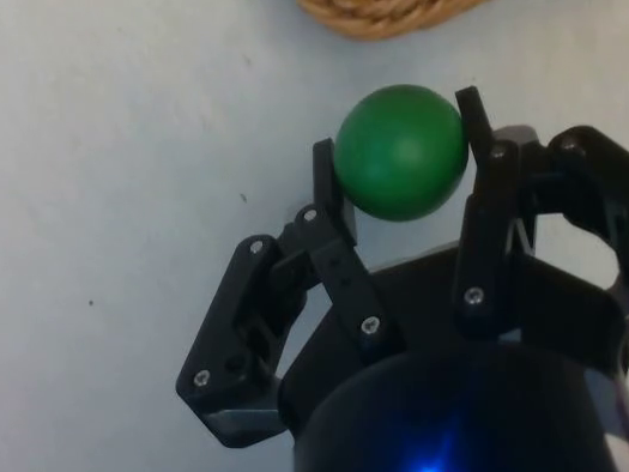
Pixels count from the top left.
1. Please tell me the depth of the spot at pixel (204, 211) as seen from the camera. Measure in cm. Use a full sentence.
Along the camera's viewing axis, the spot at pixel (204, 211) is 37.5 centimeters out.
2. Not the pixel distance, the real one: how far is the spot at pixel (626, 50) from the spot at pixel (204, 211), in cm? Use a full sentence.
From the spot at pixel (626, 50) to the spot at pixel (204, 211) it is 21.0 centimeters.
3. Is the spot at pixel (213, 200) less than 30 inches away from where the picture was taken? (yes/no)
yes
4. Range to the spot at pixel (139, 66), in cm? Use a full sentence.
Relative to the camera, the spot at pixel (139, 66) sits at a depth of 33.9 centimeters.
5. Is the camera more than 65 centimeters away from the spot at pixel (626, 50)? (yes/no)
no
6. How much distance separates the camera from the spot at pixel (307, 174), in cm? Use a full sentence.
In this image, the depth of the spot at pixel (307, 174) is roughly 35.9 centimeters.
